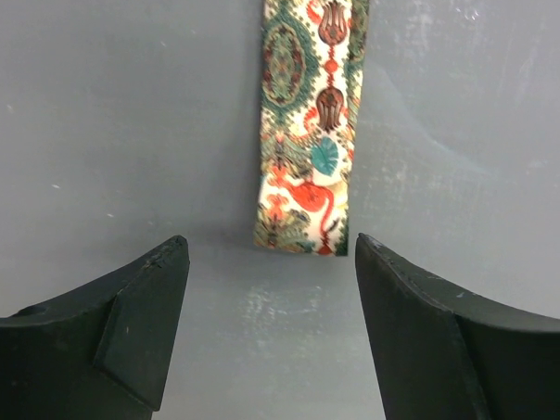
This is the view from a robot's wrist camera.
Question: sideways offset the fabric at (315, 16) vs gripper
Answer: Just about 1.8 centimetres right.

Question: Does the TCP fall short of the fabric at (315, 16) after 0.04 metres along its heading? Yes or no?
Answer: yes

